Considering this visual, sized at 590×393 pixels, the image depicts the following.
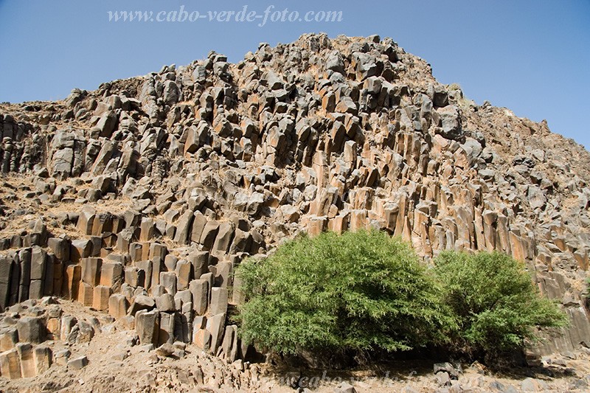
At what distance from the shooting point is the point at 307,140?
36219 millimetres

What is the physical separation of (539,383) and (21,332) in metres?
25.1

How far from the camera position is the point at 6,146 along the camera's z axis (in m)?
27.4

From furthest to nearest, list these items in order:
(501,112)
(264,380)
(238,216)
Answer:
(501,112) → (238,216) → (264,380)

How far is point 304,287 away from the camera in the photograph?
2019cm

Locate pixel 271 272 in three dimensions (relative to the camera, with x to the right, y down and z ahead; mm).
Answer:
(-1389, 4401, 22547)

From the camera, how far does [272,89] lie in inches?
1534

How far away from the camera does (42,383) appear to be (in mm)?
14766

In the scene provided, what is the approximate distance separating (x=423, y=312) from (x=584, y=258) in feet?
87.7

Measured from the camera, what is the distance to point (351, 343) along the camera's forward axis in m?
19.8

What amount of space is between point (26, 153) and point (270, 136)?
18.9 m

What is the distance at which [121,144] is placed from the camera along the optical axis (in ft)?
101

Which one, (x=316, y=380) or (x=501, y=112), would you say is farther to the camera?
(x=501, y=112)

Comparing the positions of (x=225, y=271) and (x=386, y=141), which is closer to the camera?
(x=225, y=271)

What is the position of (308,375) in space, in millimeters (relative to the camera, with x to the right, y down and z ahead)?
(712, 9355, 20312)

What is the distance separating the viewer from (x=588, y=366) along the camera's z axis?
2648 cm

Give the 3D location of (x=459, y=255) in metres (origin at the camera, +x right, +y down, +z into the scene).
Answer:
(11.40, 4.08, 26.91)

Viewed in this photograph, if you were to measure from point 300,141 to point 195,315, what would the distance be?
19704 mm

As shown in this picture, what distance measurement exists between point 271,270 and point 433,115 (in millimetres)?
29491

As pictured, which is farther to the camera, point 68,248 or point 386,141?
point 386,141

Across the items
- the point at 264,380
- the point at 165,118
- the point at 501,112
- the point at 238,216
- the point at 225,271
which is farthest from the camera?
the point at 501,112

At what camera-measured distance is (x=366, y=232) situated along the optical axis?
2505 centimetres

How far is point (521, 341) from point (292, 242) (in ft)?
48.1
